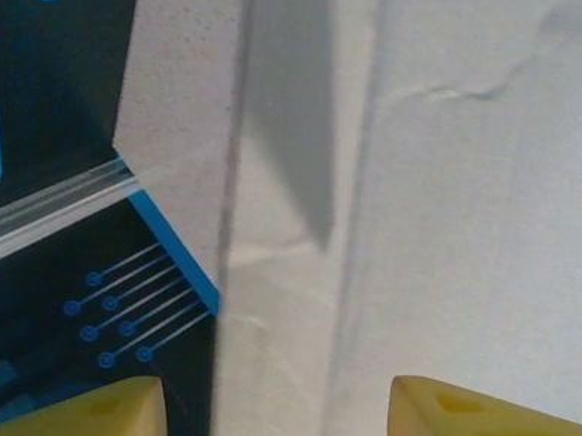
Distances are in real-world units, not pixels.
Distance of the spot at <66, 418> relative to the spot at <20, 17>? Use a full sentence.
The real-world distance between the spot at <20, 17> and the spot at <66, 418> is approximately 45.8 centimeters.
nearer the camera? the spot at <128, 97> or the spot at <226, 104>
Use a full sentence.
In the depth comparison of the spot at <128, 97> and the spot at <226, 104>, the closer one is the spot at <226, 104>.
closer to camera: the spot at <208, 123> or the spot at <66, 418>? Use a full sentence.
Depth-wise, of the spot at <208, 123> and the spot at <66, 418>, the nearer is the spot at <66, 418>.
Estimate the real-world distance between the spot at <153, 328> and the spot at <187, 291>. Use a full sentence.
The direct distance between the spot at <153, 328> and the spot at <187, 291> works out to 6.4 centimeters.
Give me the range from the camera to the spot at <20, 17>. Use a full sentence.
The distance between the lens and the spot at <20, 17> is 44.9 centimeters.
